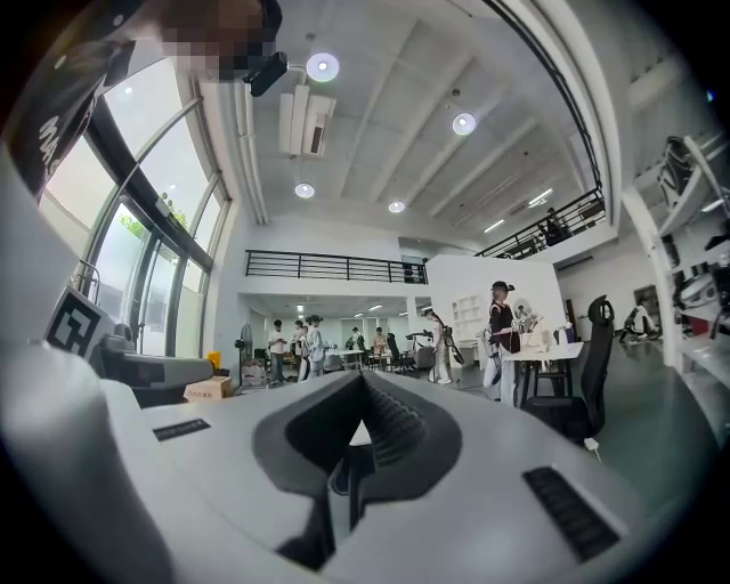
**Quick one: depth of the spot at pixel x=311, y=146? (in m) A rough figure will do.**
2.6 m.

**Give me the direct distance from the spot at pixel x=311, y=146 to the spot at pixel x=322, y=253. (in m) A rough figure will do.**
3.0 m.

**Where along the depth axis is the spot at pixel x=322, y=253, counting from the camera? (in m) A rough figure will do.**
5.1 m.

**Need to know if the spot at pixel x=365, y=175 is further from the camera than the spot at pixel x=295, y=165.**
Yes.

